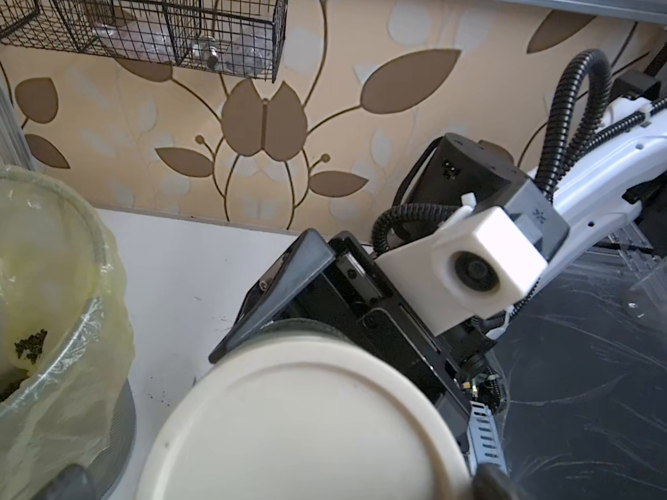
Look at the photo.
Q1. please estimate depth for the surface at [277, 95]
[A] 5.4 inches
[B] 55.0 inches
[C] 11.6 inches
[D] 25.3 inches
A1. D

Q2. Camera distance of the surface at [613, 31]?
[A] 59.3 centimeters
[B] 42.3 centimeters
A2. A

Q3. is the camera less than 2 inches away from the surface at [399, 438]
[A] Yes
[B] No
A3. B

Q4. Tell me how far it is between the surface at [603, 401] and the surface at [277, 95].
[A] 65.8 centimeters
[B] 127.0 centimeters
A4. A

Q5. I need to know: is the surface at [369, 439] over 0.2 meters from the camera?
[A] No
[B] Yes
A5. A

